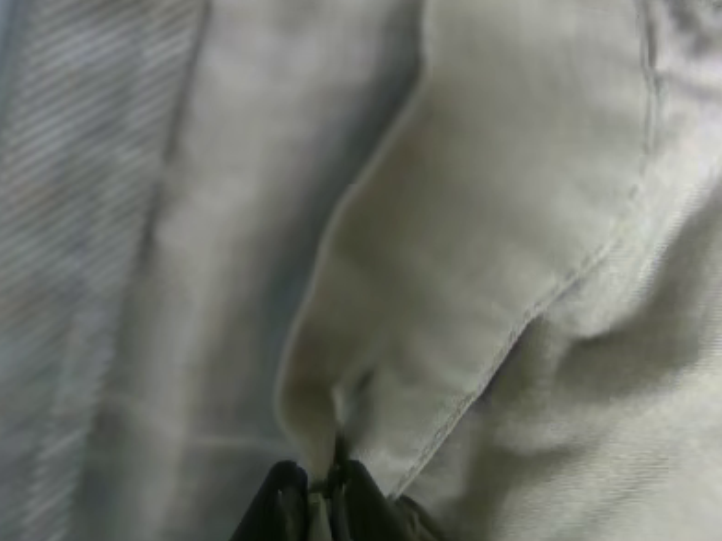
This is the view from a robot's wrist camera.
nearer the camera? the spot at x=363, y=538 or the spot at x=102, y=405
The spot at x=363, y=538.
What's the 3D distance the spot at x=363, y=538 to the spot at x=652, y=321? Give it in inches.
About 3.0 inches.
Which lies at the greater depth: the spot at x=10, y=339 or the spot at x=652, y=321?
The spot at x=652, y=321.
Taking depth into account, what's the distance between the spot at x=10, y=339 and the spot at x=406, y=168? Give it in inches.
About 2.8 inches.
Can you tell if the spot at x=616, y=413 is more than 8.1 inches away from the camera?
No.
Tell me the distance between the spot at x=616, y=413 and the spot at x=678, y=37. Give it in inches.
About 2.7 inches.
